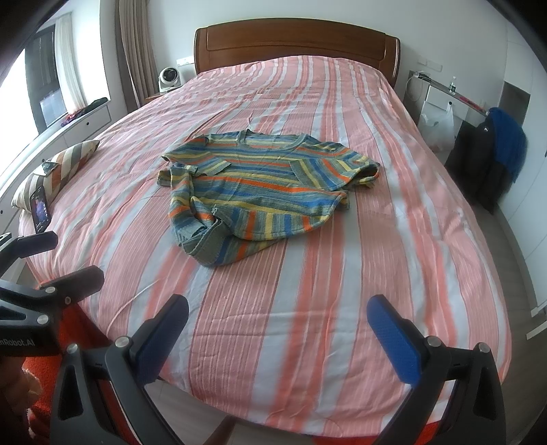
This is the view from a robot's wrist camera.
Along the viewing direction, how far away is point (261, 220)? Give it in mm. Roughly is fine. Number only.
287
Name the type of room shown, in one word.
Bedroom
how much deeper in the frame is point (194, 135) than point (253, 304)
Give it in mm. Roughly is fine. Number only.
294
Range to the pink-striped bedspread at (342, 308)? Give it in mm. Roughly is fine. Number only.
223
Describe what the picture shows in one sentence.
A multicolored striped garment lies spread out on a bed with a pink and white striped cover and a dark wooden headboard, with black robotic gripper parts visible at the edges of the view.
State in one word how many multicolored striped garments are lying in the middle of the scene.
One
